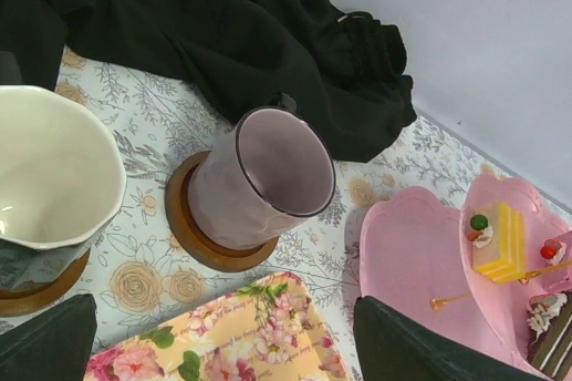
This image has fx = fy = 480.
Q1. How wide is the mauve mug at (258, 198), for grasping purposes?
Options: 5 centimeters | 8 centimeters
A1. 8 centimeters

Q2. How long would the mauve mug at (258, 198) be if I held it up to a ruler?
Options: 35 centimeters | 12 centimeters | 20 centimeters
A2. 12 centimeters

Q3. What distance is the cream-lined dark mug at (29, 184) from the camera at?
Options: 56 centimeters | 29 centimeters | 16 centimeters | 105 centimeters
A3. 29 centimeters

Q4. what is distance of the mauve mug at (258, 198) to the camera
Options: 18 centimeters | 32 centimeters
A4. 32 centimeters

